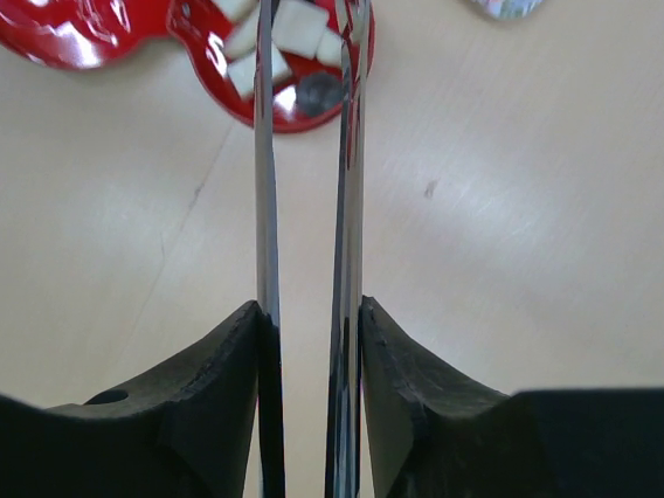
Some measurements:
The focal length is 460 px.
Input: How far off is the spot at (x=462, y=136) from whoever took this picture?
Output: 12.1 inches
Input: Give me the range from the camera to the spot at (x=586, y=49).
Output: 11.7 inches
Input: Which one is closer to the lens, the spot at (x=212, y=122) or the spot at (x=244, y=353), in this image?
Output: the spot at (x=244, y=353)
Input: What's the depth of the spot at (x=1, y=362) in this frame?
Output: 13.2 inches
